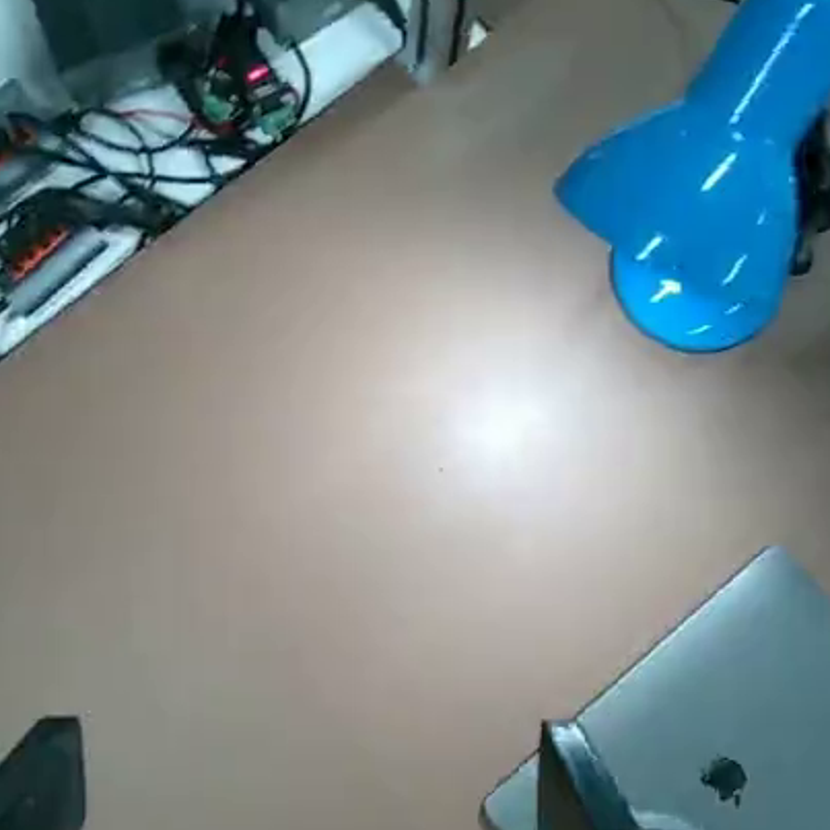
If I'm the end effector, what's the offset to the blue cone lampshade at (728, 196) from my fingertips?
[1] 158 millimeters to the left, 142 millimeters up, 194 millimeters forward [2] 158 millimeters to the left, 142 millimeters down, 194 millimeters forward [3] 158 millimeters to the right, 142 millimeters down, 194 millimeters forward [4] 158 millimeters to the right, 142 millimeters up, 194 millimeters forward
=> [4]
